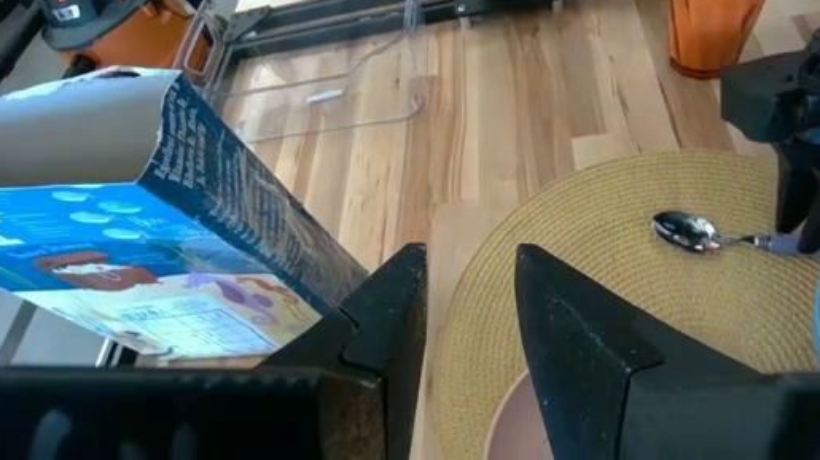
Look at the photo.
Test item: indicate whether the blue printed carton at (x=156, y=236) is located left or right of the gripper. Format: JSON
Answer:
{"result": "left"}
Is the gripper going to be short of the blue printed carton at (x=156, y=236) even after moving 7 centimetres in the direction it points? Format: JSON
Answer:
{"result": true}
